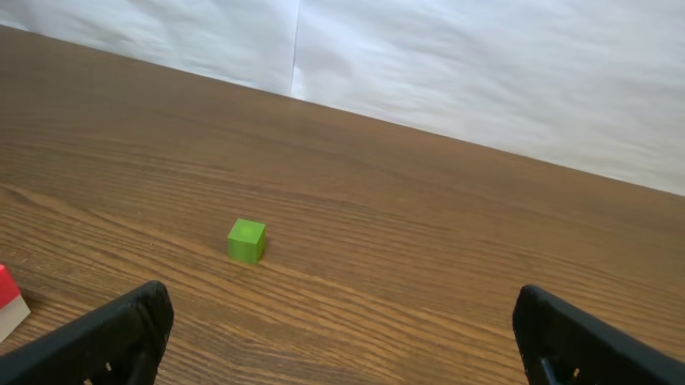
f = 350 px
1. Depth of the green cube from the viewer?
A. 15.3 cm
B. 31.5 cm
B
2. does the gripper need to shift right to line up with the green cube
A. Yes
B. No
B
